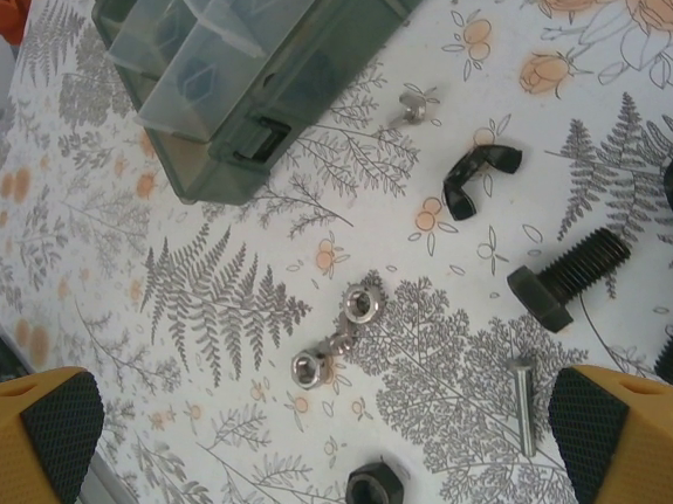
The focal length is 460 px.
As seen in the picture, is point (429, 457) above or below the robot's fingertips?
below
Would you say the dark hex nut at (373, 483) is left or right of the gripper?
right
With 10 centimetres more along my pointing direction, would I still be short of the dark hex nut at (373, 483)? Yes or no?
no
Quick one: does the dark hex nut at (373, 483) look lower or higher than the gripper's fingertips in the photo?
lower
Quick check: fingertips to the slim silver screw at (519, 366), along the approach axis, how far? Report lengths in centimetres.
about 6.9 centimetres
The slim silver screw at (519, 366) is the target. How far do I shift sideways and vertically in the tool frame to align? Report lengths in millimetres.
right by 77 millimetres; down by 60 millimetres
